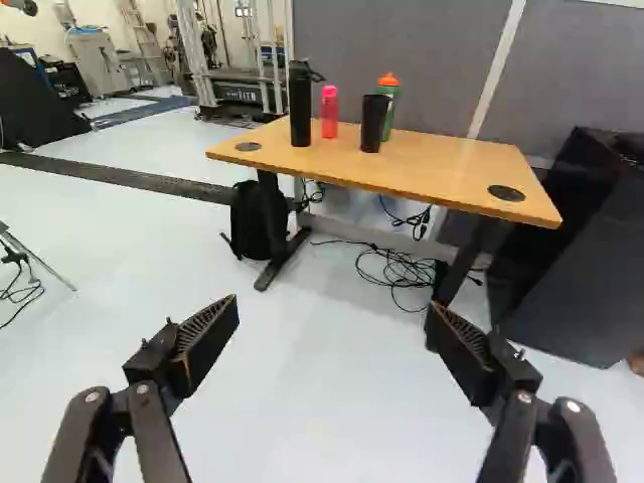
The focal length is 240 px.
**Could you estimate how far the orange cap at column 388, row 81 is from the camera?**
approximately 81.3 centimeters

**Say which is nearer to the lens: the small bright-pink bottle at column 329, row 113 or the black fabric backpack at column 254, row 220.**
the small bright-pink bottle

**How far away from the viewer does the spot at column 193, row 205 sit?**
approximately 184.0 centimeters

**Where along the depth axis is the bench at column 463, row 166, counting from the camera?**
approximately 78.9 centimeters

